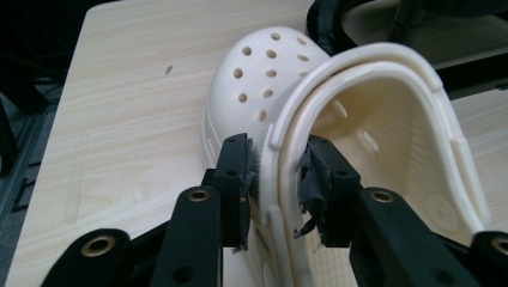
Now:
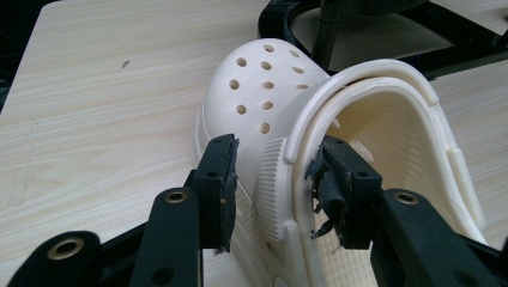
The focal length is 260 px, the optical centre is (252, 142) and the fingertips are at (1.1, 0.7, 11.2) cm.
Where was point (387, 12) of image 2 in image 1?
[483, 13]
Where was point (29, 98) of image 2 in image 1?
[78, 107]
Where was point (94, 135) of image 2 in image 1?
[141, 148]
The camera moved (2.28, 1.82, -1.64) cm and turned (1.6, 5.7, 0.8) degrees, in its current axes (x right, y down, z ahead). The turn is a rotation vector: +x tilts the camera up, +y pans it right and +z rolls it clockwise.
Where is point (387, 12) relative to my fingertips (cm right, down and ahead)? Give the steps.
Same point in image 1: (483, 13)
Lens distortion: small
Corrected for the turn = (483, 13) rotated by (-1.6, -5.7, -0.8) degrees = (436, 29)
Disparity in x = 436 − 387 = 49 px
Pixels from centre = 436 − 252 = 184 px
Depth = (focal length × move right − pixels from centre × move ahead) / disparity = (260 × 2.28 − 184 × (-1.64)) / 49 = (592.8 − (-301.76)) / 49 = 894.56 / 49 = 18.3 cm
Right of the camera ≈ 9.6 cm
Down from the camera ≈ -9.3 cm
From the fingertips = (right, down, depth) − fingertips = (9.6, -9.3, 18.3) − (1.1, 0.7, 11.2) = (8.5, -10.0, 7.1) cm
If I closed now, would that point be between the fingertips? no
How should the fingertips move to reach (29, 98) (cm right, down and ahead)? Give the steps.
Same point in image 1: (78, 107)
Lens distortion: small
Corrected for the turn = (78, 107) rotated by (-1.6, -5.7, -0.8) degrees = (38, 115)
Disparity in y = 115 − 98 = 17 px
Pixels from centre = 115 − 142 = -27 px
Depth = (focal length × move down − pixels from centre × move ahead) / disparity = (260 × 1.82 − (-27) × (-1.64)) / 17 = (473.2 − 44.28) / 17 = 428.92 / 17 = 25.2 cm
Right of the camera ≈ -21.9 cm
Down from the camera ≈ -4.4 cm
From the fingertips = (right, down, depth) − fingertips = (-21.9, -4.4, 25.2) − (1.1, 0.7, 11.2) = (-23.0, -5.1, 14.0) cm
If I closed now, would that point be between the fingertips? no
